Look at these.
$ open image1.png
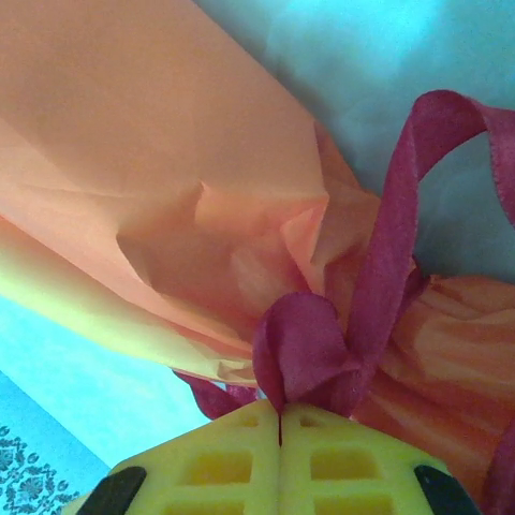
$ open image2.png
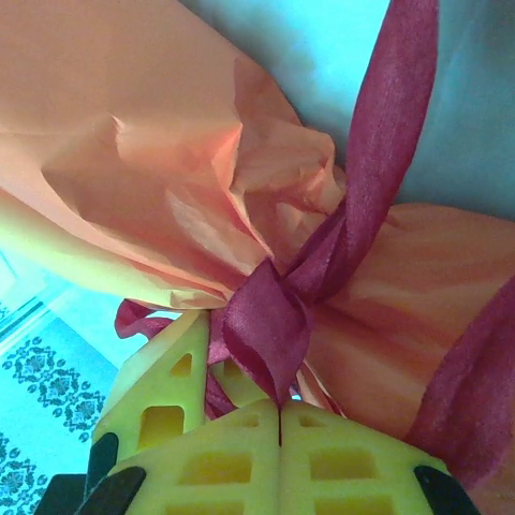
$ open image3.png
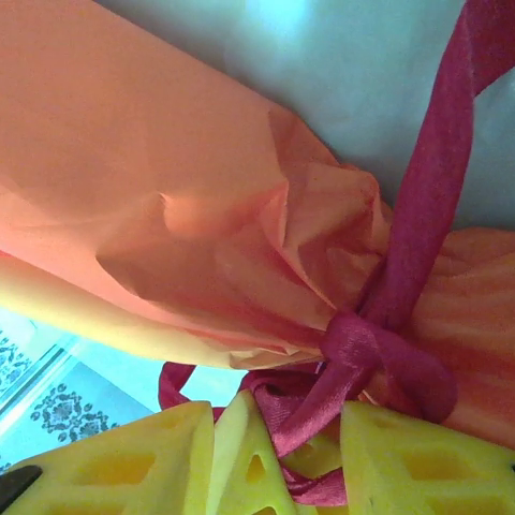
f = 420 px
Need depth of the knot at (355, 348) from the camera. 89 mm.
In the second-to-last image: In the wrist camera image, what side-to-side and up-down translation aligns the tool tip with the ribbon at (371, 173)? Right by 20 mm; up by 50 mm.
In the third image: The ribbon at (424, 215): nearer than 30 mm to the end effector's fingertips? No.
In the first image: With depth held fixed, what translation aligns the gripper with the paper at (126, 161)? Left by 27 mm; up by 56 mm.
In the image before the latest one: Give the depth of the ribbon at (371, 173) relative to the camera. 90 mm.
